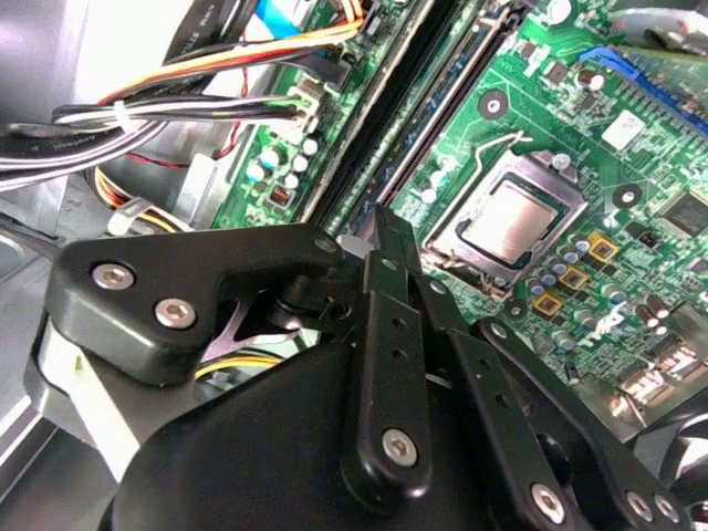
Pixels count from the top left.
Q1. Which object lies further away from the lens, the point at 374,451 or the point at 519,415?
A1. the point at 519,415

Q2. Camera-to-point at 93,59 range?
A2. 0.197 m

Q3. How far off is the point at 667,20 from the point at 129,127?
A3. 0.157 m

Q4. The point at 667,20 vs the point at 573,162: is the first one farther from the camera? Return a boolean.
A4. false

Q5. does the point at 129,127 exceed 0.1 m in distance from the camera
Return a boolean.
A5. true

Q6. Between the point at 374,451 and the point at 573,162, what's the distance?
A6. 0.171 m

